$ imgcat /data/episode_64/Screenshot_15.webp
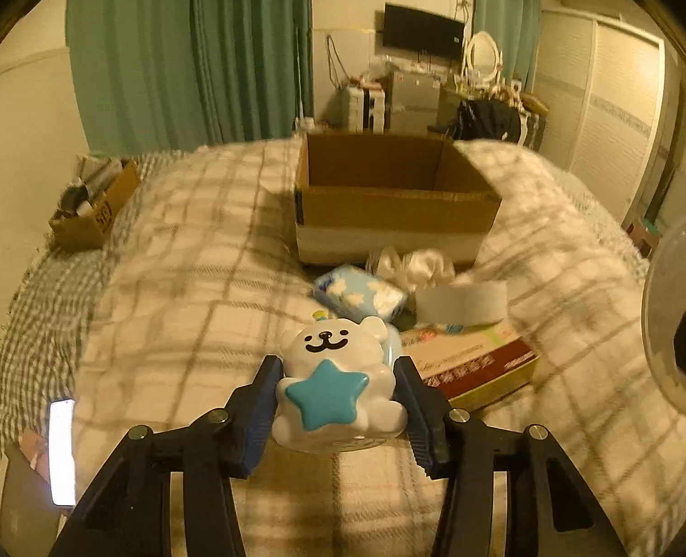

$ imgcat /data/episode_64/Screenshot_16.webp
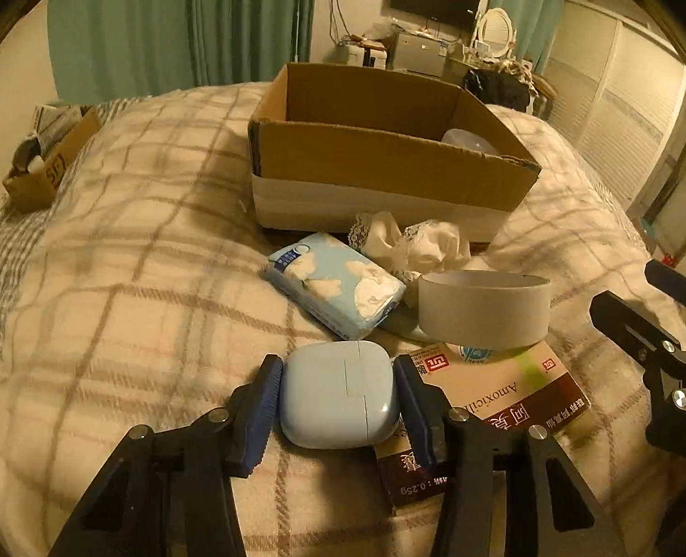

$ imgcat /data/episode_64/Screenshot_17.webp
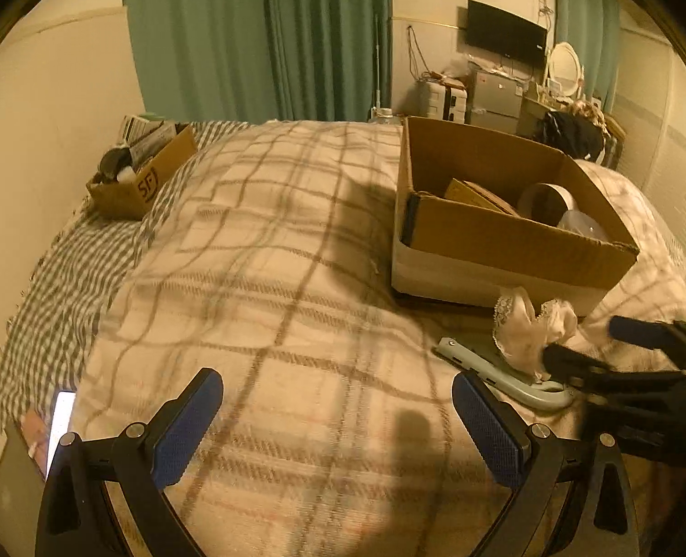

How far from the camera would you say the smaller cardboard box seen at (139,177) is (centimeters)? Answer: 34.8 cm
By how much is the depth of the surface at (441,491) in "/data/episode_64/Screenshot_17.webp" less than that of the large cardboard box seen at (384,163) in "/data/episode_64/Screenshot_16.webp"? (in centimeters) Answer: 7.3 cm
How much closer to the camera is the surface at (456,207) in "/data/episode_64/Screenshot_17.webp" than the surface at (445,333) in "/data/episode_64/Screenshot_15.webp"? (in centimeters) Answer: 4.4 cm
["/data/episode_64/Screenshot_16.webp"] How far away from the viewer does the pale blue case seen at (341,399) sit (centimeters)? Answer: 9.3 cm
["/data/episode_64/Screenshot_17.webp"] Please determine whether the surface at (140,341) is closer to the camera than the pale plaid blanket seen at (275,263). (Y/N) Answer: Y
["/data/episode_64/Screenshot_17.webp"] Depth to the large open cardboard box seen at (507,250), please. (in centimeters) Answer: 16.0 cm
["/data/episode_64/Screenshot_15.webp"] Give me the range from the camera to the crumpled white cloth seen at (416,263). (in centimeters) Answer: 25.7 cm
